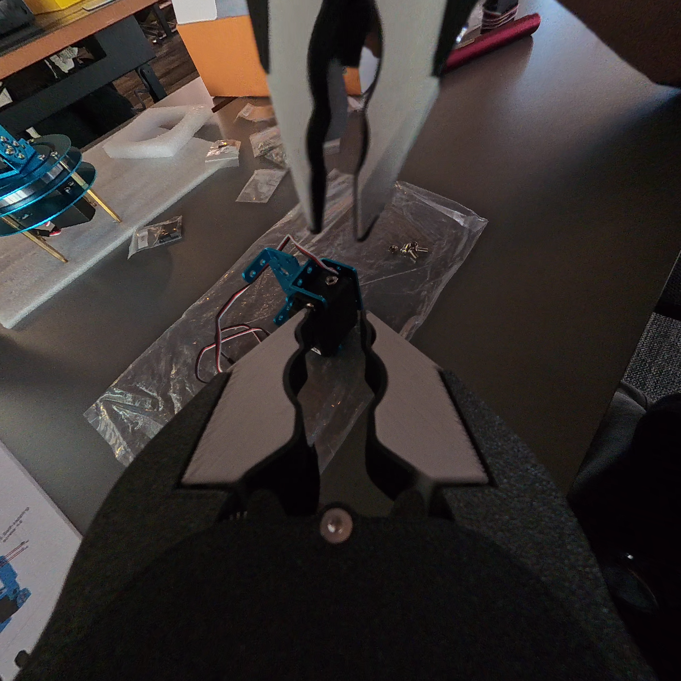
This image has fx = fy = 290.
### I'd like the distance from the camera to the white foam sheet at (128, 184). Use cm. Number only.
37

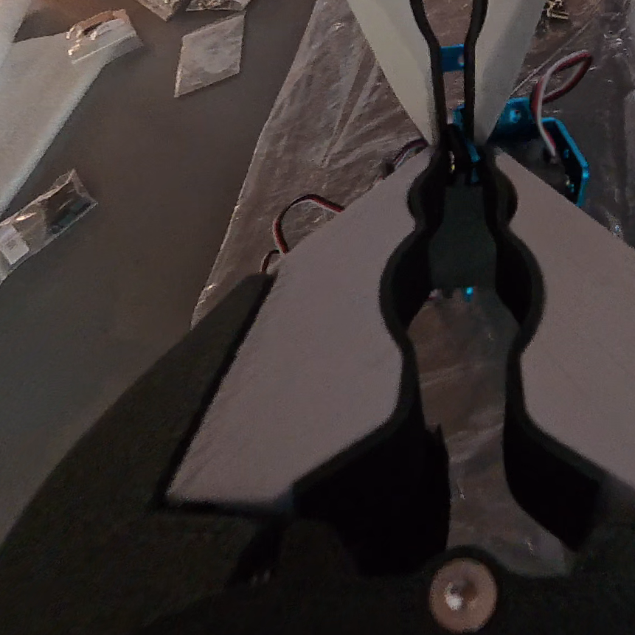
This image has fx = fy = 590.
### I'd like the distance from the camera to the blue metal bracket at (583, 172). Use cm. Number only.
14

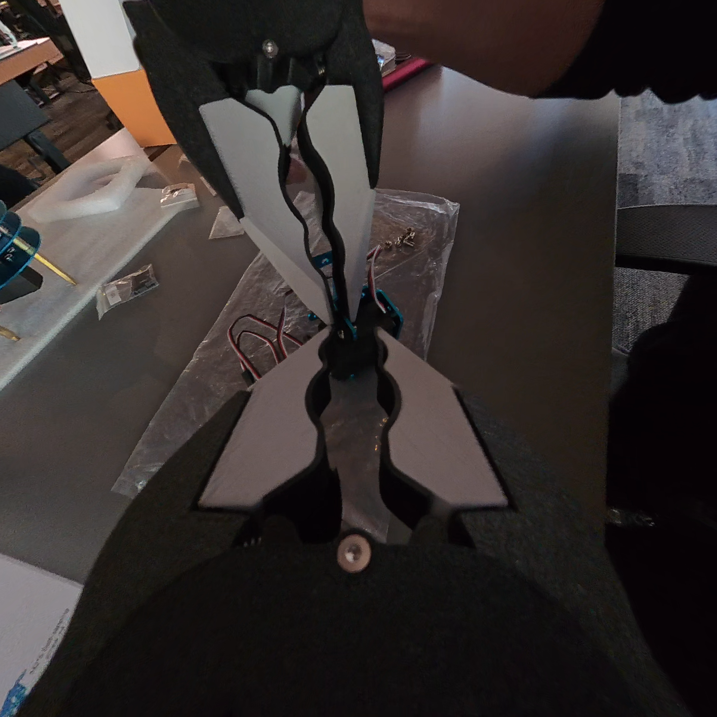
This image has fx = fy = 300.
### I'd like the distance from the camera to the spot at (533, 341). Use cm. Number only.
19

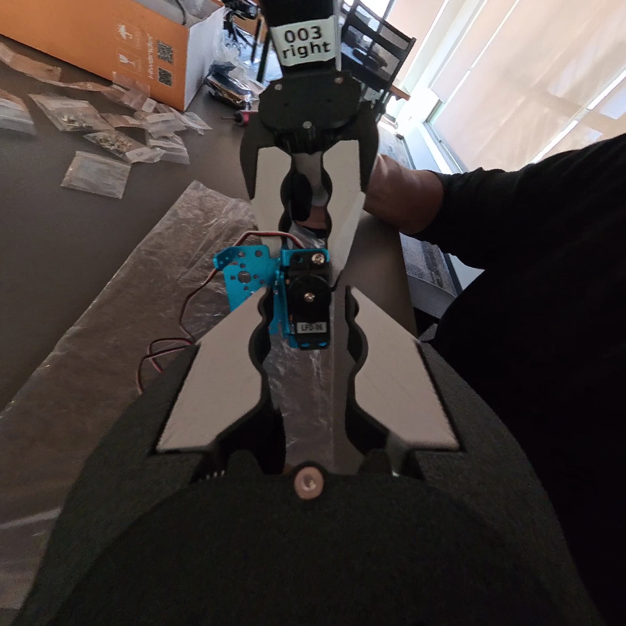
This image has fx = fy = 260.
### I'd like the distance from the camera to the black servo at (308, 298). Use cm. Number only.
13

